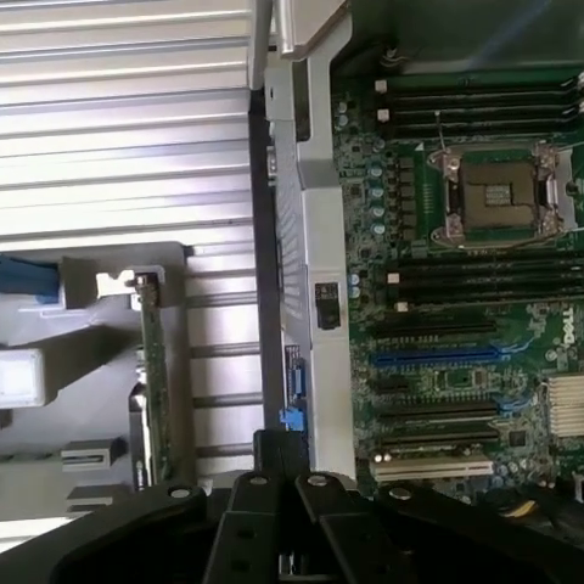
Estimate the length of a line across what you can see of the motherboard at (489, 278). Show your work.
Actual size ≈ 30.7 cm
Edge pixels: (481, 73), (499, 492)
Size in pixels = √((499 − 481)² + (492 − 73)²) = 419 px
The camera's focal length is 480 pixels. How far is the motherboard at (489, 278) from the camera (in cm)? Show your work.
Distance = focal length × actual size ÷ size in pixels = 480 × 30.7 ÷ 419 = 35.2 cm
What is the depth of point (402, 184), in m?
0.347
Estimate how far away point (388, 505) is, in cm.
9.6
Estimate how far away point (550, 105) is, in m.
0.344
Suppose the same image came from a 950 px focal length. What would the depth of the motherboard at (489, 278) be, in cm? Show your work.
Distance = focal length × actual size ÷ size in pixels = 950 × 30.7 ÷ 419 = 69.6 cm
